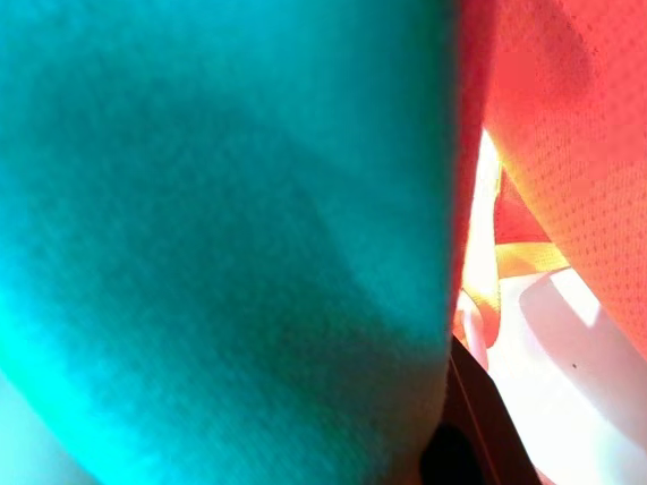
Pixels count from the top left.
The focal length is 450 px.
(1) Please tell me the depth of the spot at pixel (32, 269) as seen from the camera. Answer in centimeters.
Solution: approximately 4.7 cm
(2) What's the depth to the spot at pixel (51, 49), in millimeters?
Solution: approximately 46 mm
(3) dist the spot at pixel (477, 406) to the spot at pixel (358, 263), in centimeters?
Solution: approximately 3.1 cm
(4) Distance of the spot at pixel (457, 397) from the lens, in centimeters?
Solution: approximately 6.9 cm
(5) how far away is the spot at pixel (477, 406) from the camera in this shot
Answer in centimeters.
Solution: approximately 6.9 cm
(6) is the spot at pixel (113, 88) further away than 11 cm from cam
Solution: no
